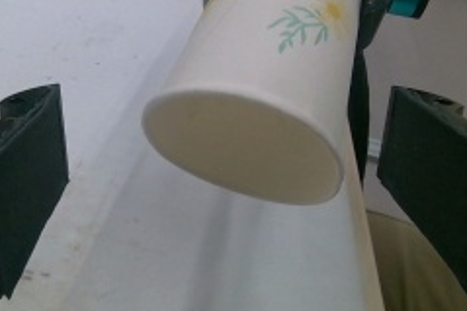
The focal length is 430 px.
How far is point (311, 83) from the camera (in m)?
0.111
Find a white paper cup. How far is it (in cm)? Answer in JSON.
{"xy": [245, 118], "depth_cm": 11.0}
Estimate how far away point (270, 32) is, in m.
0.118
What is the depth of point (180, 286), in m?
0.203
